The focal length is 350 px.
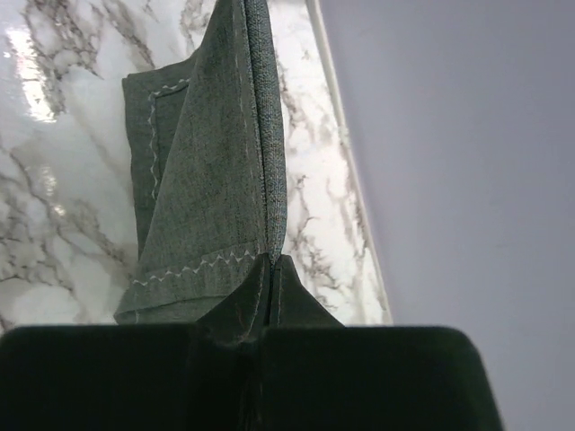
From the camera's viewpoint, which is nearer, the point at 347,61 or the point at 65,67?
the point at 65,67

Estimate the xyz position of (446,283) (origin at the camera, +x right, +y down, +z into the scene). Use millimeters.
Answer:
(188, 79, 420)

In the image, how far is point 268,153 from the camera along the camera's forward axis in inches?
5.73

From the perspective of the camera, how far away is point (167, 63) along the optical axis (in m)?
0.367

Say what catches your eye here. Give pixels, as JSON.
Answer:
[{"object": "cloth", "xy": [216, 179]}]

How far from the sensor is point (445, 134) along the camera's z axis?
385 mm

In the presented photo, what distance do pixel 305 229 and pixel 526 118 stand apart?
0.826 feet

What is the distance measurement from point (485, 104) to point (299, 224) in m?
0.233

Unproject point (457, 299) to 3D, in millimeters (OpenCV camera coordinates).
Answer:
(197, 97, 412)

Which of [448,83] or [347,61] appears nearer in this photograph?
[448,83]

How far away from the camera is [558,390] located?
339 millimetres

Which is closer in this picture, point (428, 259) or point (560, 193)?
point (560, 193)

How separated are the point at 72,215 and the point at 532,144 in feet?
1.357

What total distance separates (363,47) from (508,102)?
20.6 centimetres

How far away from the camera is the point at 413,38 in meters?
0.394

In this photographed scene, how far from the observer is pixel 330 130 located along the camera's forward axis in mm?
477

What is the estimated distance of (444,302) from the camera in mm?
428

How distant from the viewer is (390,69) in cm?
42.9
